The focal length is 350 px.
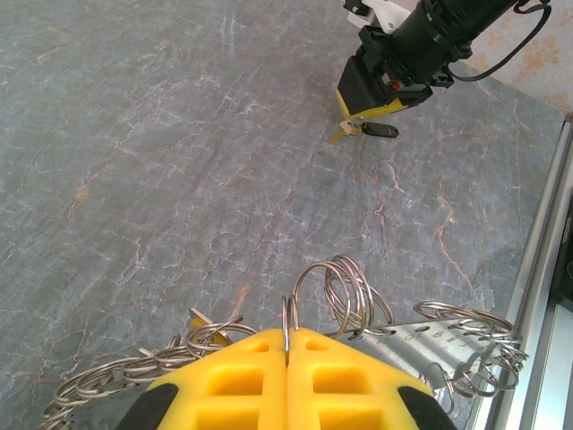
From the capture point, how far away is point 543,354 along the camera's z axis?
0.298 m

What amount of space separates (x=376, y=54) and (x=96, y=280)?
31.0cm

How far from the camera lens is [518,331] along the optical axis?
1.003 ft

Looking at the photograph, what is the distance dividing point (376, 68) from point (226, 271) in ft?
0.776

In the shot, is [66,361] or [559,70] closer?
[66,361]

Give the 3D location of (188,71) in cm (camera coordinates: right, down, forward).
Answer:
(-11.6, -17.9, 43.3)

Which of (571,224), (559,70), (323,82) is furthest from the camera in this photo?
(559,70)

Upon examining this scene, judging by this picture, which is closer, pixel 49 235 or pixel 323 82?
pixel 49 235

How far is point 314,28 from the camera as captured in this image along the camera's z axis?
21.73 inches

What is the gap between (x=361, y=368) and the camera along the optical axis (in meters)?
0.070

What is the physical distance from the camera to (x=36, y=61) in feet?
1.299

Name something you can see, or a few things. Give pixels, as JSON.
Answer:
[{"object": "keyring", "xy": [356, 305]}]

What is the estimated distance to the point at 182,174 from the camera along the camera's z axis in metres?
0.340

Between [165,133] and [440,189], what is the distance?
1.002 ft

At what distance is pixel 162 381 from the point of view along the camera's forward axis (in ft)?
0.218

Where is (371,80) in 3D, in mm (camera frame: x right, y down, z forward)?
(90, -137, 354)

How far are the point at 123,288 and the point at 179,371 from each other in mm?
224

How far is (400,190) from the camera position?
0.379 meters
